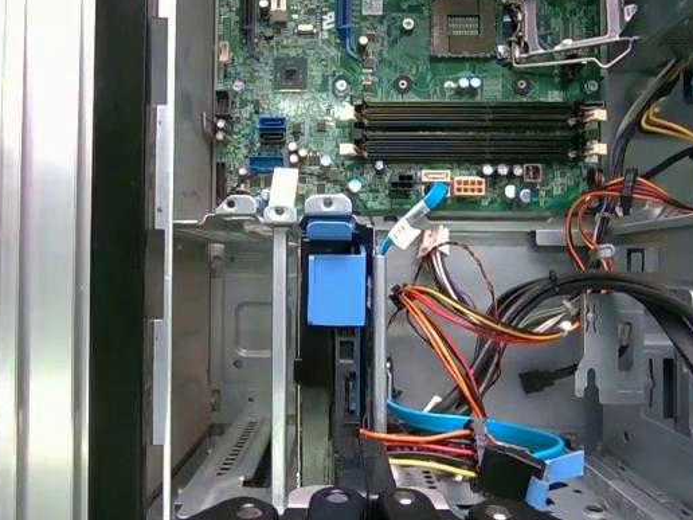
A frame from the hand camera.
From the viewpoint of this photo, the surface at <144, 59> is 0.180 m away.
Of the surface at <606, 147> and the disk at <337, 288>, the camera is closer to the disk at <337, 288>.
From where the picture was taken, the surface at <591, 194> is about 0.313 m away.
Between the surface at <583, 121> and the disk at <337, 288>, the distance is 0.218 m.
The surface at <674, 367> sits 0.337 m from the camera.
